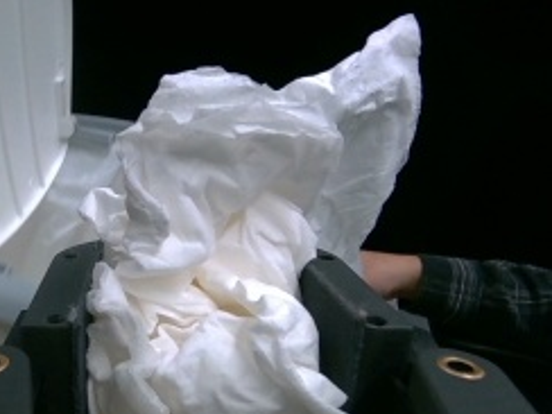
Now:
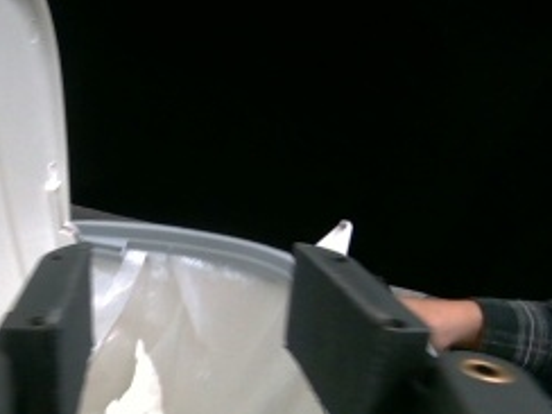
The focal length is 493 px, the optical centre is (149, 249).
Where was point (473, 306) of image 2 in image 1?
[416, 259]
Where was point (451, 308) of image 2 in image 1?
[396, 259]
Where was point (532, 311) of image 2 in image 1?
[466, 265]
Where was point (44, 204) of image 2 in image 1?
[52, 97]
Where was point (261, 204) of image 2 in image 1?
hidden
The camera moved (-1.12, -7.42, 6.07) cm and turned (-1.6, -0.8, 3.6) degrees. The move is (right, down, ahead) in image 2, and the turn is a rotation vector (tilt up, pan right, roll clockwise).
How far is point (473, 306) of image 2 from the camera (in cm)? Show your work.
Same point in image 1: (416, 259)
Lens distortion: small
Without the rotation = (416, 259) rotated by (1.6, 0.8, -3.6) degrees = (425, 228)
Shift in y = 228 - 306 = -78 px
Pixels from centre = 228 - 249 = -21 px
Depth = (focal length * move down - pixels from centre * move ahead) / shift = (493 * (-7.42) - (-21) * 6.07) / (-78) = (-3658.06 - (-127.47)) / (-78) = -3530.59 / (-78) = 45.3 cm
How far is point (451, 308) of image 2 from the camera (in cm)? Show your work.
Same point in image 1: (396, 259)
Lens distortion: small
Without the rotation = (396, 259) rotated by (1.6, 0.8, -3.6) degrees = (404, 229)
Shift in y = 229 - 308 = -79 px
Pixels from centre = 229 - 249 = -20 px
Depth = (focal length * move down - pixels from centre * move ahead) / shift = (493 * (-7.42) - (-20) * 6.07) / (-79) = (-3658.06 - (-121.4)) / (-79) = -3536.66 / (-79) = 44.8 cm
